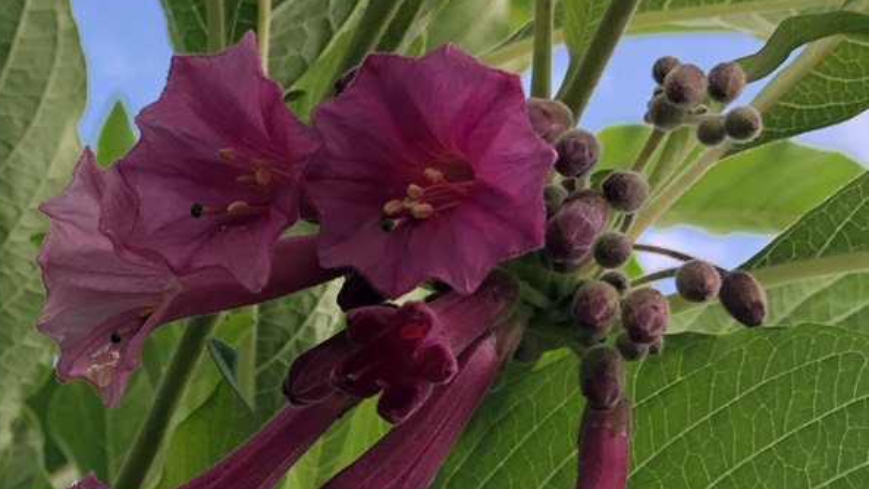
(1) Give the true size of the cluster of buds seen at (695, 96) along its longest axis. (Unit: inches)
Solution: 1 inch.
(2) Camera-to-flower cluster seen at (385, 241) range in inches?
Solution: 14 inches or so.
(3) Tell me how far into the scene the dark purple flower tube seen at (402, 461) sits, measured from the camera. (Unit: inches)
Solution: It's roughly 15 inches from the lens.
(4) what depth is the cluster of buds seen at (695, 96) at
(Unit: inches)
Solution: The camera is 16 inches from the cluster of buds seen at (695, 96).
